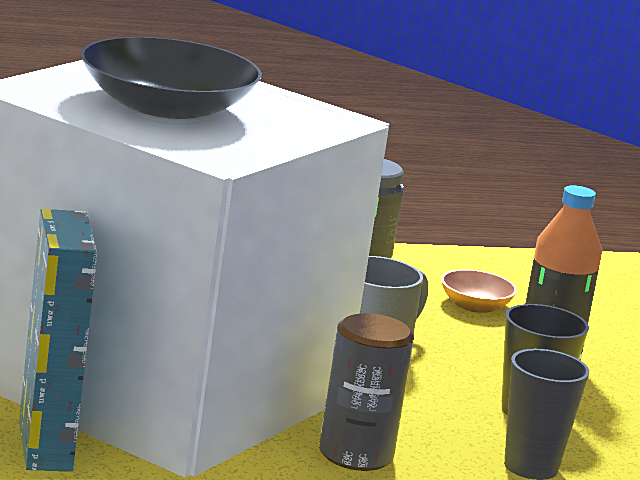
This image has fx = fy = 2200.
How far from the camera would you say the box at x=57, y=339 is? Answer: About 5.8ft.
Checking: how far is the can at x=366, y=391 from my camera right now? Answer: About 6.1ft.
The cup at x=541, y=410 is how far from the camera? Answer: About 6.2ft.
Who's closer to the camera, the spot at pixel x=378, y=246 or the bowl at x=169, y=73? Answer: The bowl at x=169, y=73.
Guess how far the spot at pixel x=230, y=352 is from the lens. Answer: About 6.0ft.
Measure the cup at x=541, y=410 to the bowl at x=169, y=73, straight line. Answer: About 1.4ft.
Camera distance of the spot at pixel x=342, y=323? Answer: About 6.1ft.
